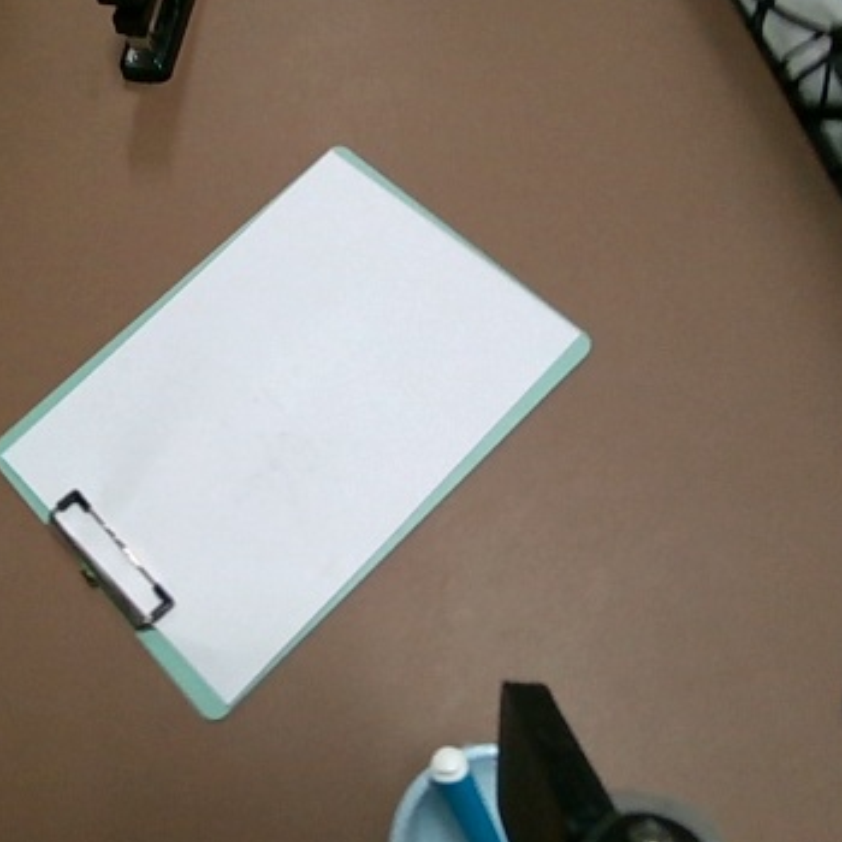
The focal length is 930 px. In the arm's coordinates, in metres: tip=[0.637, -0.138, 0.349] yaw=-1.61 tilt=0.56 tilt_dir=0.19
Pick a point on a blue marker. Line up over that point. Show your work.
Blue marker: pixel (451, 778)
Going straight down, the gripper lands at: (370, 756)
Offset right in the image ≈ 0.038 m
Offset up in the image ≈ -0.012 m
Image right, in the arm's axes = (cos(yaw), sin(yaw)) = (cos(-1.61), sin(-1.61)) = (-0.039, -0.999)
Image up, in the arm's axes = (-sin(yaw), cos(yaw)) = (0.999, -0.039)
Move = offset right × image right + offset up × image up = 0.038 × (-0.039, -0.999) + (-0.012) × (0.999, -0.039) = (-0.013, -0.037) m
New position = tip + move = (0.637, -0.138) + (-0.013, -0.037) = (0.624, -0.175) m
Distance to move = √((-0.013)² + (-0.037)²) = 0.039 m
Lined up before the move (within 0.02 m)? 0.039 ≥ 0.02, so no
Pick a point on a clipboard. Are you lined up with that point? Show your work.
Clipboard: pixel (248, 448)
Going straight down, the gripper lands at: (370, 756)
Offset right in the image ≈ -0.064 m
Offset up in the image ≈ 0.173 m
Image right, in the arm's axes = (cos(yaw), sin(yaw)) = (cos(-1.61), sin(-1.61)) = (-0.039, -0.999)
Image up, in the arm's axes = (-sin(yaw), cos(yaw)) = (0.999, -0.039)
Move = offset right × image right + offset up × image up = -0.064 × (-0.039, -0.999) + 0.173 × (0.999, -0.039) = (0.175, 0.057) m
New position = tip + move = (0.637, -0.138) + (0.175, 0.057) = (0.812, -0.081) m
Distance to move = √(0.175² + 0.057²) = 0.184 m
Lined up (within 0.02 m)? 0.184 ≥ 0.02, so no
